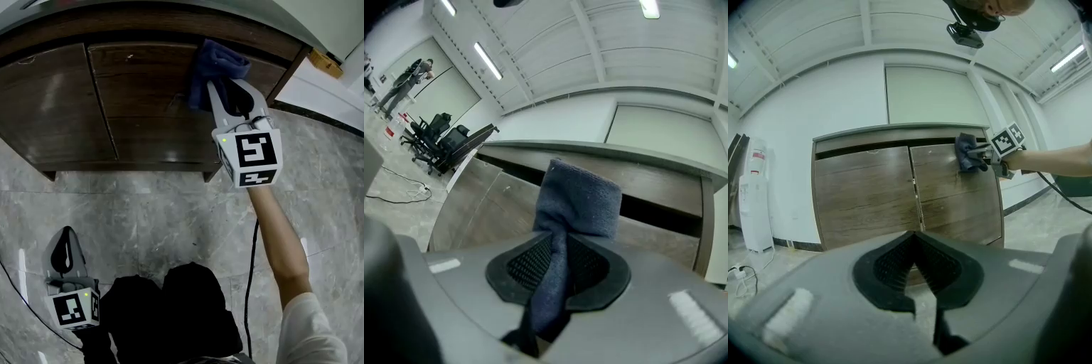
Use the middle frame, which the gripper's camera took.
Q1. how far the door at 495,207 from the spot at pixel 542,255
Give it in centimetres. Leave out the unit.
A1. 14.6

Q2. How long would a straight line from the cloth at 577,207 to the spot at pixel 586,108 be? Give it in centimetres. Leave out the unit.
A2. 162.0

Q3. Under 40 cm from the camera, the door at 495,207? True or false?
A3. true

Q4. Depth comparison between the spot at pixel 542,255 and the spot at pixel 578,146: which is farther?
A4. spot at pixel 578,146

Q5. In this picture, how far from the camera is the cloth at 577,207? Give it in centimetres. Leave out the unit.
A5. 9.2

